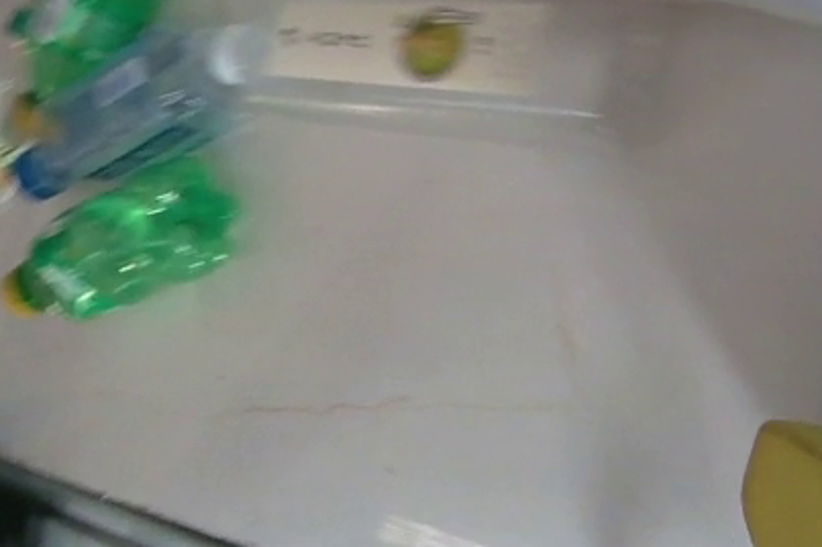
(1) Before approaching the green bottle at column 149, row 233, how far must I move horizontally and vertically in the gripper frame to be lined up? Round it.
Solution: 4 inches left / 5 inches down.
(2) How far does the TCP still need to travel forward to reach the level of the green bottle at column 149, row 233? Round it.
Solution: 10 inches.
